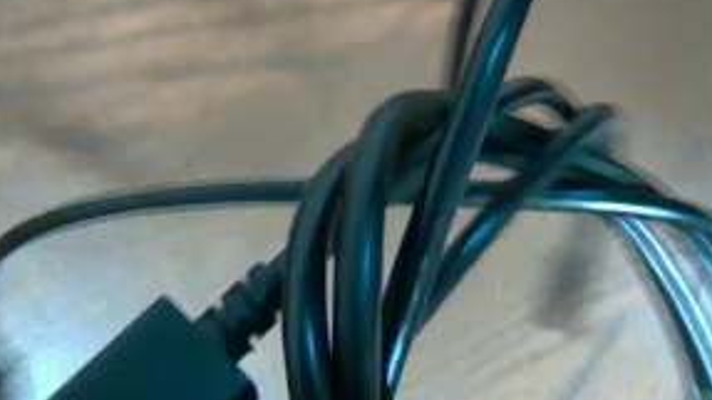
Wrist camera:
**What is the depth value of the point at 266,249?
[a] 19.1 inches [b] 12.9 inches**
[b] 12.9 inches

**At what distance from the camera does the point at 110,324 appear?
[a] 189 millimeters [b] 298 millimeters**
[b] 298 millimeters

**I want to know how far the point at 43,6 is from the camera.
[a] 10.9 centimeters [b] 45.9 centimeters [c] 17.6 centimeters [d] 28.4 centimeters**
[d] 28.4 centimeters

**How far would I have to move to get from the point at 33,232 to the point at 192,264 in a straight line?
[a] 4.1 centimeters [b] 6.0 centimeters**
[b] 6.0 centimeters

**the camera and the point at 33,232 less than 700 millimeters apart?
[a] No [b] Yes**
[b] Yes

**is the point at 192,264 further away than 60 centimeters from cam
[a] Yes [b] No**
[b] No

